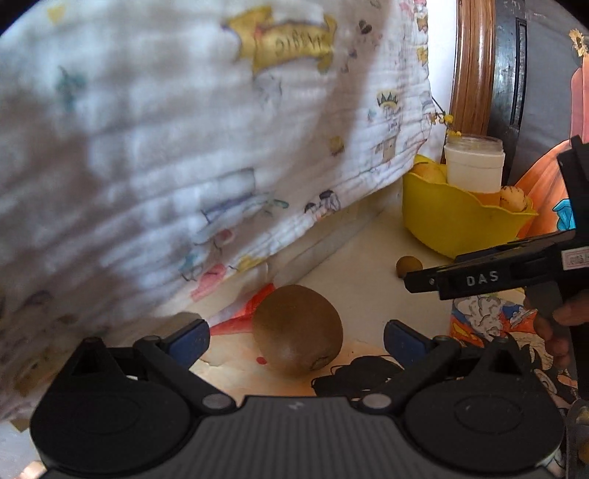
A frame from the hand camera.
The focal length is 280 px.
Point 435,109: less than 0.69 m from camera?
Yes.

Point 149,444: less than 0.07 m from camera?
Yes.

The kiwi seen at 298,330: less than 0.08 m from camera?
No.

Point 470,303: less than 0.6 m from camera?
Yes.

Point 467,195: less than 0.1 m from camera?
No.

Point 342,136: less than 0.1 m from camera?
No.

